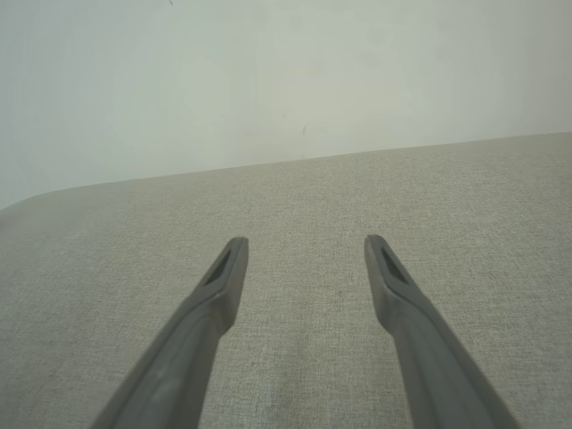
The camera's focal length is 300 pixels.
**i need the depth for point x=436, y=80
I need it in cm.**
~49.4cm.

**Nearer to camera: point x=30, y=335, or point x=8, y=157?**
Point x=30, y=335.

**Checking: how far is point x=214, y=210 from my camera right now? I need it in cm.**
~33.3cm.

**Is it more than 40cm from the camera to point x=87, y=312? Return a boolean.**
False

**does point x=69, y=218 sit closer to the lens than point x=107, y=34 does
Return a boolean.**
True

